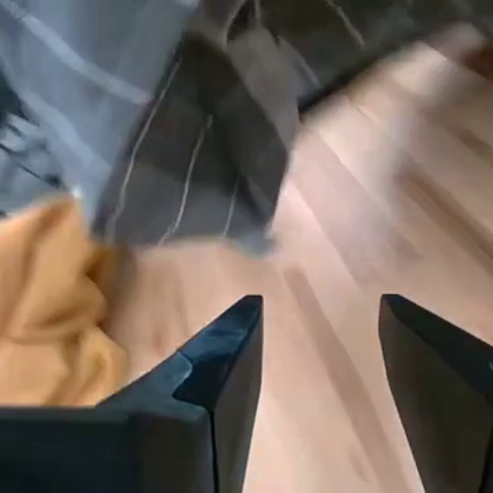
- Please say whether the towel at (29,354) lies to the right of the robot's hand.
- no
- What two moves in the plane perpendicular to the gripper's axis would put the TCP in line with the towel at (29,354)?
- The gripper should go 210 mm to the left and 150 mm down.
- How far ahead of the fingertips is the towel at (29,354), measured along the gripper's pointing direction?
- Looks like 204 mm.
